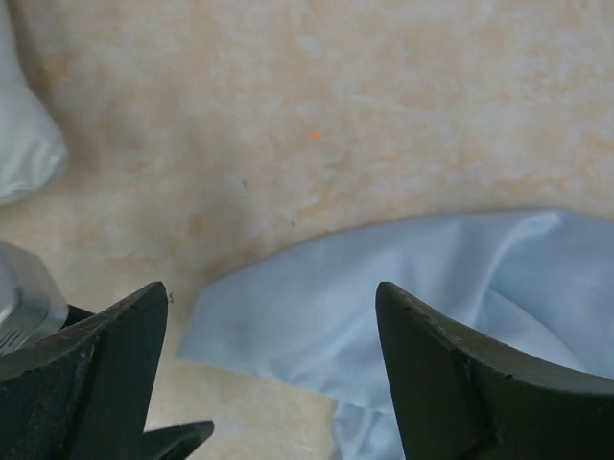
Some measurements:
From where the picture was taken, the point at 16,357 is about 7.7 cm away.
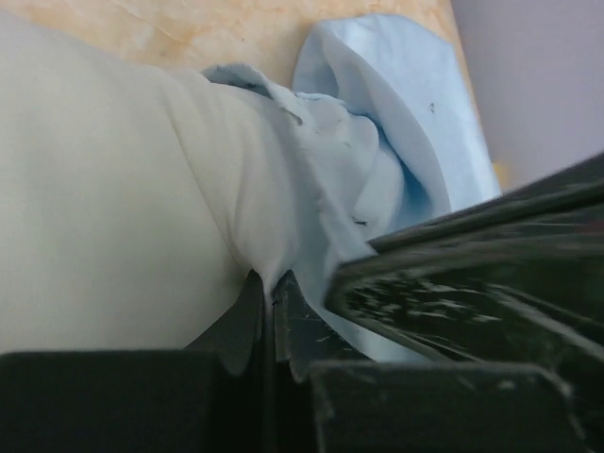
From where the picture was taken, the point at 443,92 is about 60.9 cm away.
